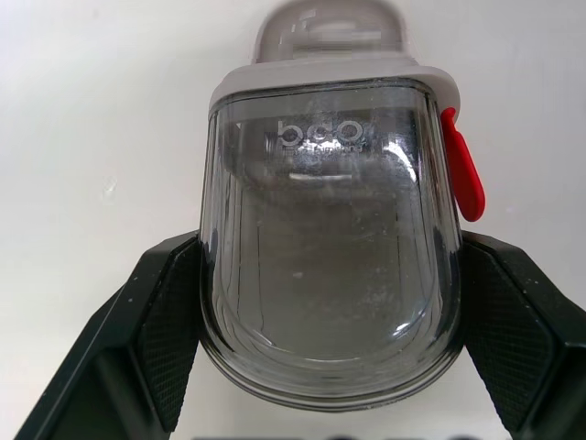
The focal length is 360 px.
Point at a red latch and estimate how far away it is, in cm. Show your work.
Position in the image: (463, 173)
Opposite edges: (442, 112), (477, 219)
Apparent size = sqrt((477 - 442)^2 + (219 - 112)^2) = 113 px
Real size ≈ 3.1 cm
Distance from the camera = focal length * real size / apparent size = 360 * 3.1 / 113 = 9.9 cm
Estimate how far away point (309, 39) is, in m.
0.11
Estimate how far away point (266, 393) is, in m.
0.08
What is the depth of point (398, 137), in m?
0.09
